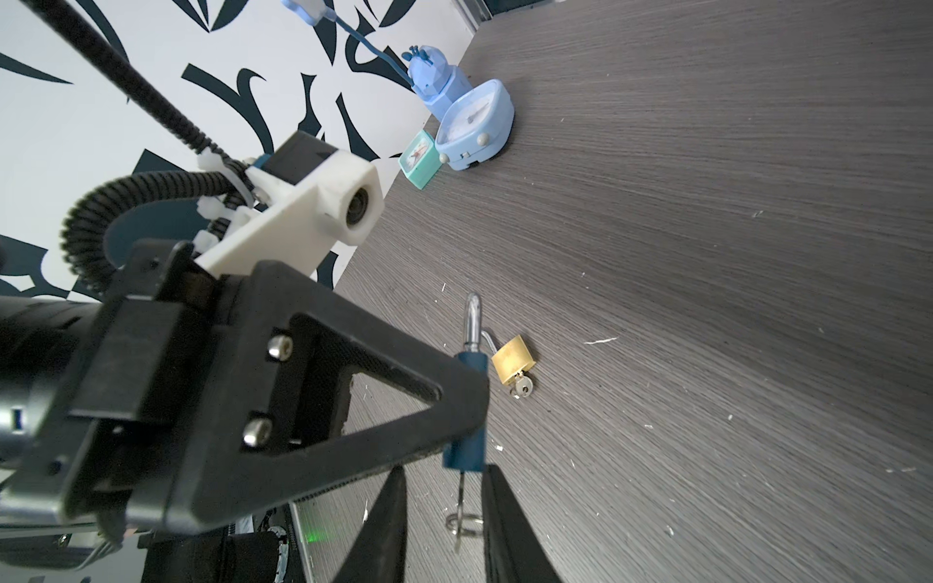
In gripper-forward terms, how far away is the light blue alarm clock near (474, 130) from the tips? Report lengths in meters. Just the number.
0.347
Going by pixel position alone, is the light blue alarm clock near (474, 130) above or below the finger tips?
above
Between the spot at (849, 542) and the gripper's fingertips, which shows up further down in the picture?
the spot at (849, 542)
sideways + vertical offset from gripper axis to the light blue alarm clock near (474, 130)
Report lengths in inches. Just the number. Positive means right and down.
(1.4, -3.0)
